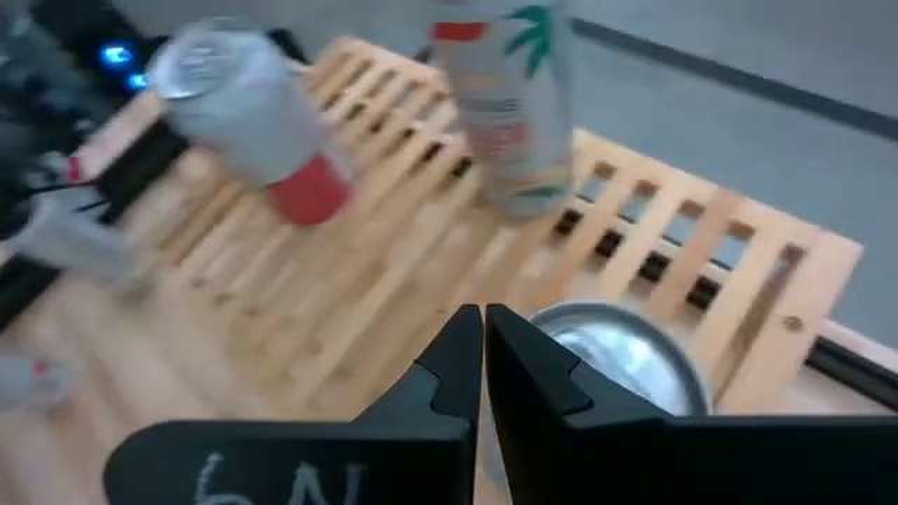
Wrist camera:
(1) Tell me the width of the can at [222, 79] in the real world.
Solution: 54 mm
